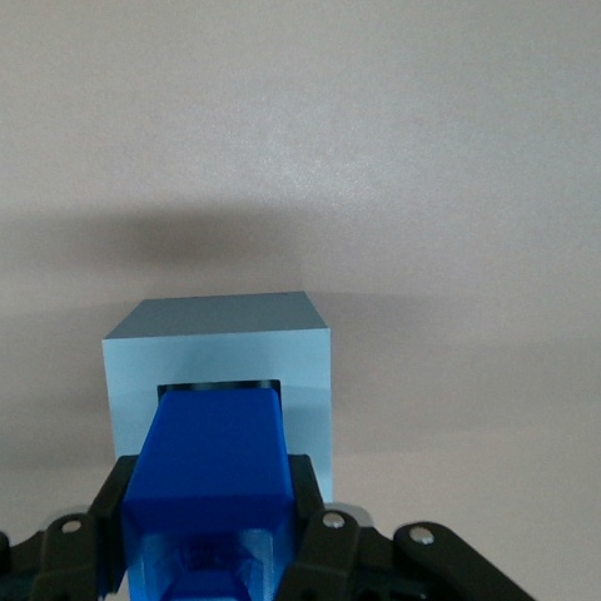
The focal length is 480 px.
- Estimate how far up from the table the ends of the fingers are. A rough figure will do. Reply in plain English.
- I'd estimate 12 cm.
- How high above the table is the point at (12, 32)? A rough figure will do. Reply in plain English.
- It's 0 cm up.
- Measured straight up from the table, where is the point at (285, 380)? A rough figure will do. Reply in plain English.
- It's 8 cm up.
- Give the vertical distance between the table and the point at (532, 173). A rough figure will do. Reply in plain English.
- Its height is 0 cm.
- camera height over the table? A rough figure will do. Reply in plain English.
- It's 26 cm up.
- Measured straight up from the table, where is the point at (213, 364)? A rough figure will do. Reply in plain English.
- Its height is 8 cm.
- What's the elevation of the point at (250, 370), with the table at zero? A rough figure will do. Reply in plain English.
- It's 8 cm up.
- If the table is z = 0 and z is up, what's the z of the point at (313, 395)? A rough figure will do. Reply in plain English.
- Its height is 8 cm.
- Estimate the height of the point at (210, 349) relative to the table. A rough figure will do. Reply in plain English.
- It's 8 cm up.
